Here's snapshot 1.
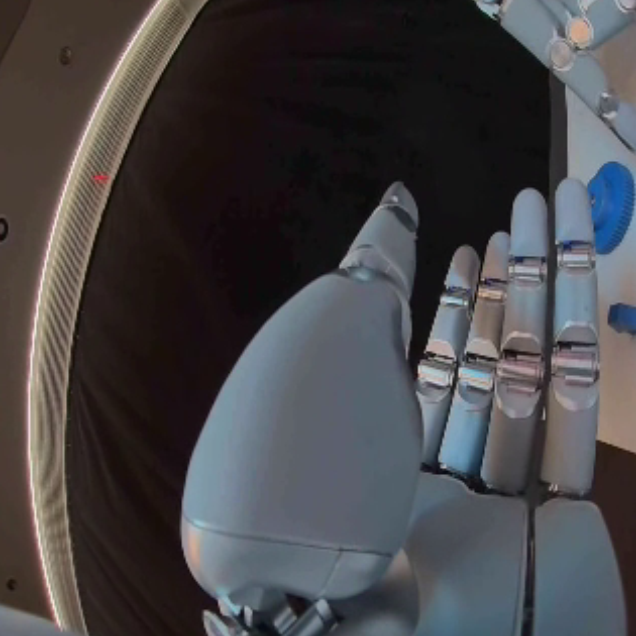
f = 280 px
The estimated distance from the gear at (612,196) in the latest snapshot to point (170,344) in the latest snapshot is 105.4 cm.
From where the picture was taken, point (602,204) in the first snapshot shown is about 12.5 cm away.
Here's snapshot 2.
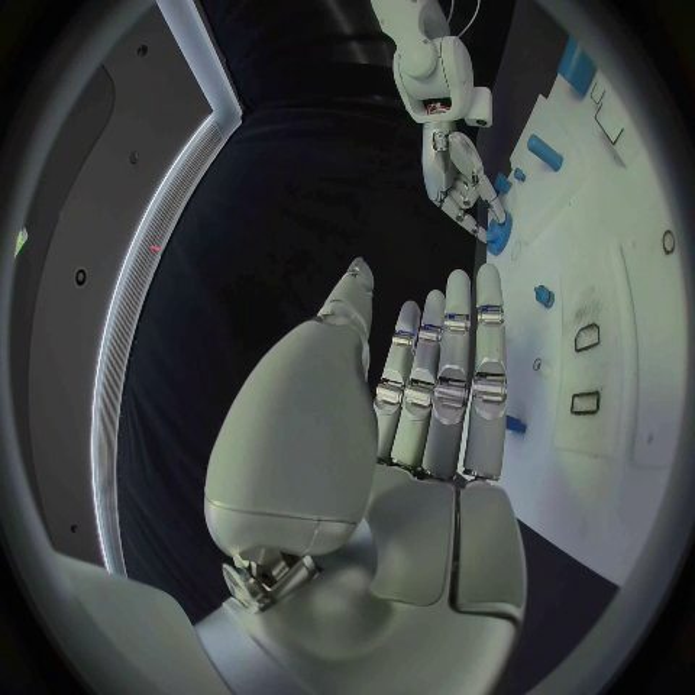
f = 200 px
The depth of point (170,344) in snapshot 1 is 87.4 cm.
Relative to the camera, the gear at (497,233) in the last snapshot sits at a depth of 24.1 cm.
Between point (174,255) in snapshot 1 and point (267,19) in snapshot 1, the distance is 85.1 cm.
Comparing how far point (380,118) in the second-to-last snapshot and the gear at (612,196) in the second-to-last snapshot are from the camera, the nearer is the gear at (612,196) in the second-to-last snapshot.
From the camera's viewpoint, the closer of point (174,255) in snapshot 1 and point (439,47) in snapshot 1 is point (439,47) in snapshot 1.
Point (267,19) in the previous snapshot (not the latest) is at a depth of 89.5 cm.
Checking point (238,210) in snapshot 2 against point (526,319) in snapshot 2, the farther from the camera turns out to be point (238,210) in snapshot 2.
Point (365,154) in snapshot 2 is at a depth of 77.4 cm.
